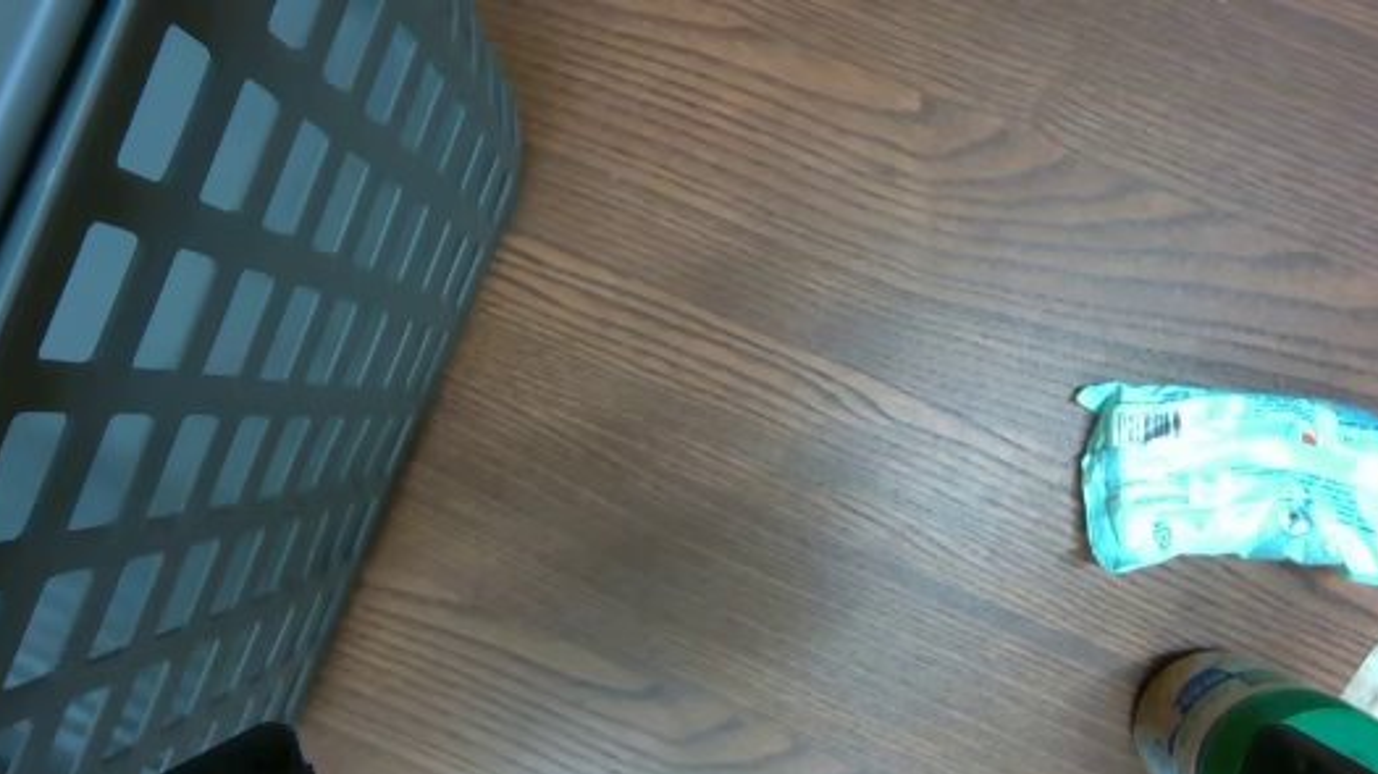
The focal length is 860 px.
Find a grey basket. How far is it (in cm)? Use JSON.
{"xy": [221, 187], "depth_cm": 17.1}
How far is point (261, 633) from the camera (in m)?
0.29
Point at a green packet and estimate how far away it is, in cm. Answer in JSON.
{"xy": [1227, 473], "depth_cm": 33.9}
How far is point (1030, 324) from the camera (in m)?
0.37
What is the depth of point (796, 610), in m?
0.38
